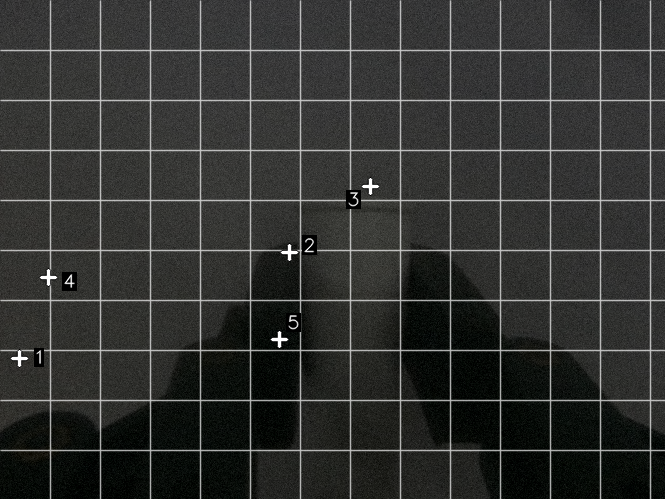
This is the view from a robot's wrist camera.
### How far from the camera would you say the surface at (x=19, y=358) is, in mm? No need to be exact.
The distance between the camera and the surface at (x=19, y=358) comes out to 118 mm.

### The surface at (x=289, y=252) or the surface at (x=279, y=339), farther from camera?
Of the pair the surface at (x=289, y=252) and the surface at (x=279, y=339), the one farther out is the surface at (x=289, y=252).

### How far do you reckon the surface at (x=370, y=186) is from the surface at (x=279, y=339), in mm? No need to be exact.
The estimated distance from the surface at (x=279, y=339) to the surface at (x=370, y=186) is 66 mm.

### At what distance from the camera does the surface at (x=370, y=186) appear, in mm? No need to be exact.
Along the camera's viewing axis, the surface at (x=370, y=186) is 123 mm out.

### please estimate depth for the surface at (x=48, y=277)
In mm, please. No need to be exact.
Seen from the camera, the surface at (x=48, y=277) lies at a depth of 120 mm.

